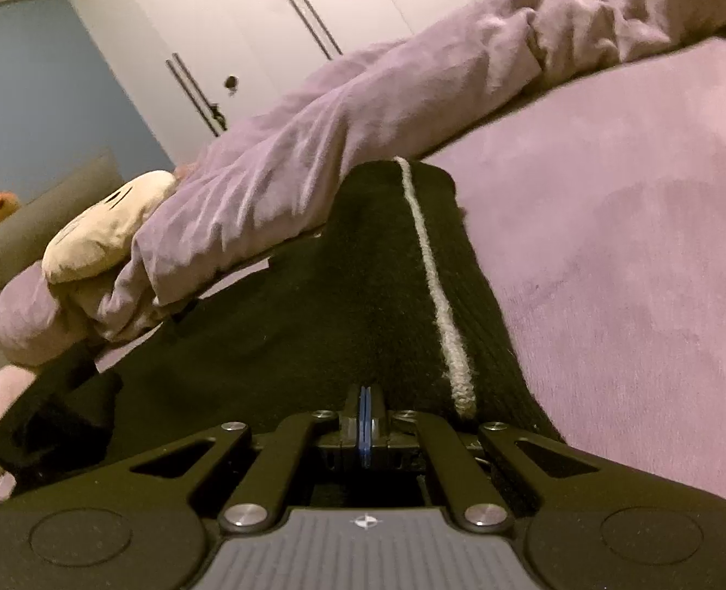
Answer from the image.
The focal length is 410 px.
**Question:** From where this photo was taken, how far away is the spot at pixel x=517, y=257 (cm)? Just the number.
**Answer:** 19.2

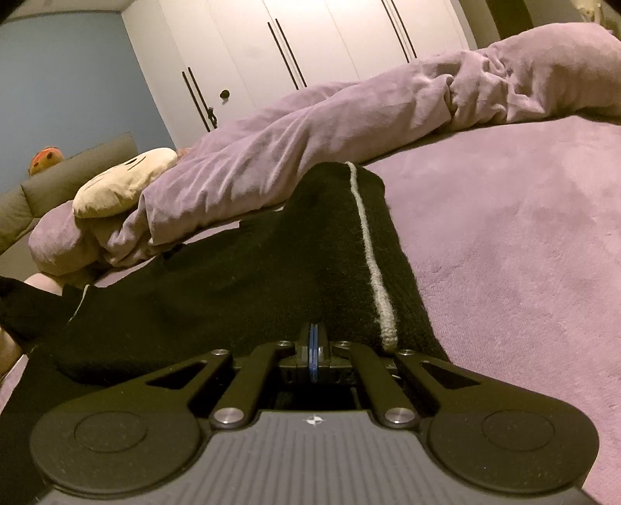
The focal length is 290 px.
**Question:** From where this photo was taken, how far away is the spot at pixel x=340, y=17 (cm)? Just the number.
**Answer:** 144.9

